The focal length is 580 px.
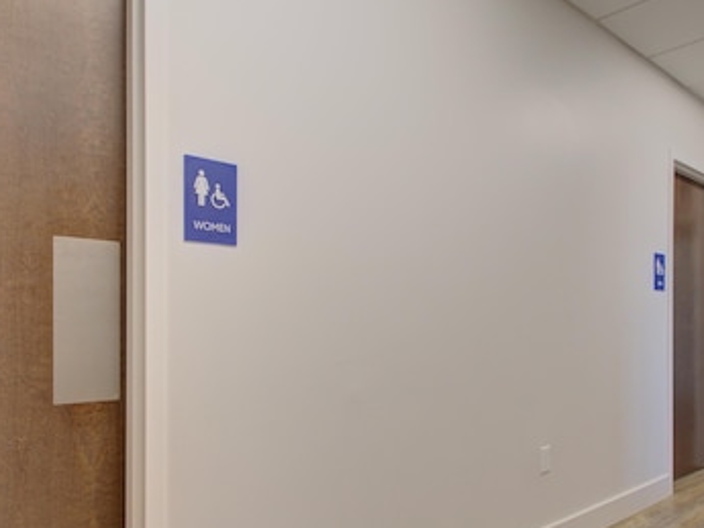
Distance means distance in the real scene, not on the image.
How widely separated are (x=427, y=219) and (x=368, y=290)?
0.43 m

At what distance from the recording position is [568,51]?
3101mm

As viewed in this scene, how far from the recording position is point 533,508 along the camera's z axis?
259cm

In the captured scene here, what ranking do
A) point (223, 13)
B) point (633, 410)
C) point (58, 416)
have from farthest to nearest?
point (633, 410) > point (223, 13) > point (58, 416)

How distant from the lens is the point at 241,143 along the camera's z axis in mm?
1776

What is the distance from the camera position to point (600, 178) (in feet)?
10.6

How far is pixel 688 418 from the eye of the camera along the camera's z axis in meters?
4.06

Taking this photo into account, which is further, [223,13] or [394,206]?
[394,206]

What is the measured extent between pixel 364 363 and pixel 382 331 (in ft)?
0.47

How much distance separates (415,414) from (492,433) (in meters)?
0.51

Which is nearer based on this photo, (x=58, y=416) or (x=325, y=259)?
(x=58, y=416)

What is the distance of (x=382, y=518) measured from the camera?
1.98 meters

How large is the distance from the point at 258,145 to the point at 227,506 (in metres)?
1.08

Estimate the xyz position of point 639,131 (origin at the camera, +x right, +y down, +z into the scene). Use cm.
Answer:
(177, -79, 362)

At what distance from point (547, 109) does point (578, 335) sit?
115cm

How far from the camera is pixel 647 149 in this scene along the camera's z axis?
3.68 metres

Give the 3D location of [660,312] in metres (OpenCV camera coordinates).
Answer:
(1.99, 0.33, 3.66)

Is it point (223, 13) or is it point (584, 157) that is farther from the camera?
point (584, 157)

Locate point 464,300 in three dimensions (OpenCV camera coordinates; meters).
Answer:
(0.47, 0.16, 2.38)

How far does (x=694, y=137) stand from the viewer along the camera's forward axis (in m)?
4.26

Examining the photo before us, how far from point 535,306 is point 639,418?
1.30m

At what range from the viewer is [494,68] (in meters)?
2.65

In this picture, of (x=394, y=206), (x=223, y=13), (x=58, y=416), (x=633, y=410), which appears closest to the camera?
(x=58, y=416)
